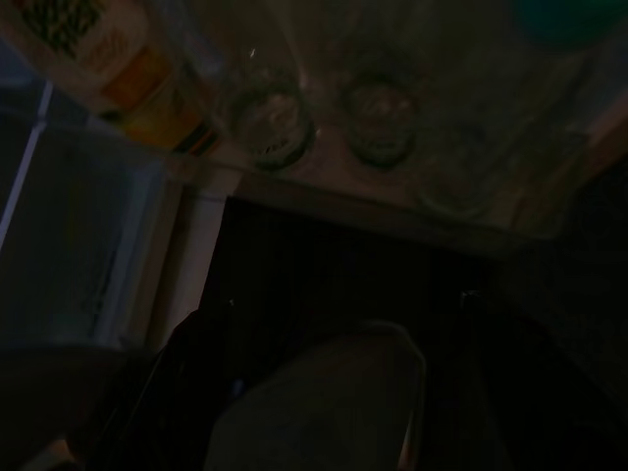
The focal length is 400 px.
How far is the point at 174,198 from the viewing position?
0.433 meters

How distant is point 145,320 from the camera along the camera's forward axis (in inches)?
16.23

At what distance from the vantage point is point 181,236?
440 mm

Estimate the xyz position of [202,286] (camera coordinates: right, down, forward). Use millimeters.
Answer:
(-119, 59, 419)

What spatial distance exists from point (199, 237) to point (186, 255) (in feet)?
0.078

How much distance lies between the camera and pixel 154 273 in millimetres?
418

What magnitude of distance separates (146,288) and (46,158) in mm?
155

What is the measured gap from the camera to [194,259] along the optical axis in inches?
17.01

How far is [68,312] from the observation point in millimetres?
371

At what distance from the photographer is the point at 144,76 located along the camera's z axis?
20.1 centimetres

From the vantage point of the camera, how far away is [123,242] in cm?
41.5

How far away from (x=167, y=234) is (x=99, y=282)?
8.1 cm

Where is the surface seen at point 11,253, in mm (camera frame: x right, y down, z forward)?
(-239, 18, 310)
